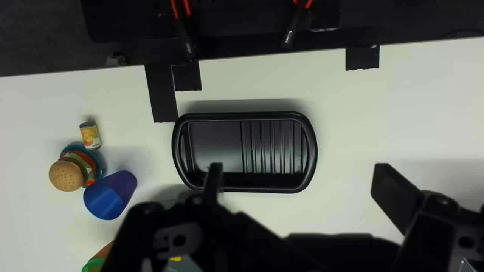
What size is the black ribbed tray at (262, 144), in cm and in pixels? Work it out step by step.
Actual size ~ 26.1 cm
Edges: (172, 152), (317, 152)
Size in the image = 317 - 172 = 145 px
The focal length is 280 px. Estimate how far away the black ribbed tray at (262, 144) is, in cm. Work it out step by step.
Distance from the camera = focal length * actual size / size in the image = 280 * 26.1 / 145 = 50.4 cm
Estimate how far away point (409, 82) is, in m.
0.438
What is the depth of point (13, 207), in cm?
66.8
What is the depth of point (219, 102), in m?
0.498
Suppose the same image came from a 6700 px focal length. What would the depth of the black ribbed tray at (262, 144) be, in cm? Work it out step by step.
Distance from the camera = focal length * actual size / size in the image = 6700 * 26.1 / 145 = 1206.0 cm
